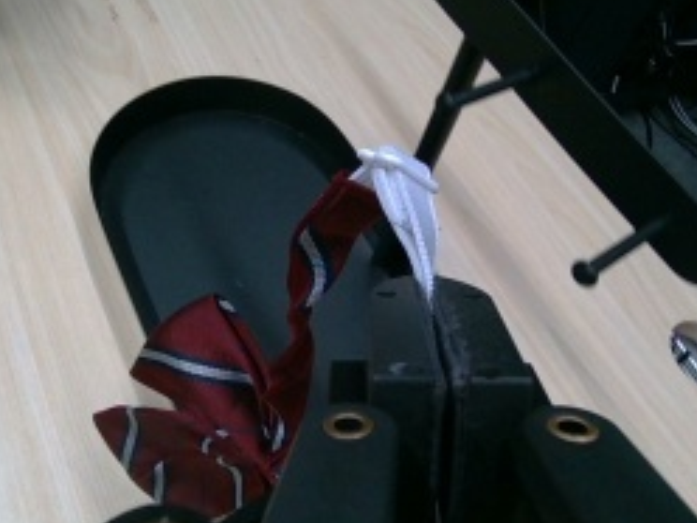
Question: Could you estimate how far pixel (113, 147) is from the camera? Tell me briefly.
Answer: Relative to the camera, pixel (113, 147) sits at a depth of 36.7 cm.

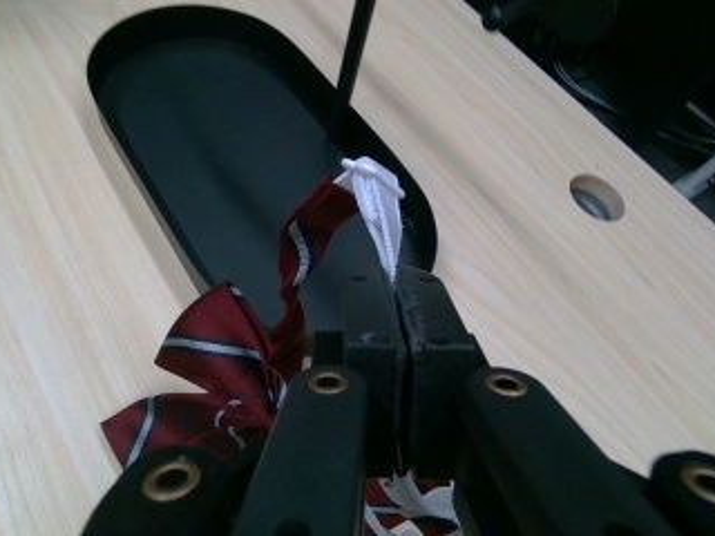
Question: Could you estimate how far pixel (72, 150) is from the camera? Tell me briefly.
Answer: Relative to the camera, pixel (72, 150) sits at a depth of 31.4 cm.

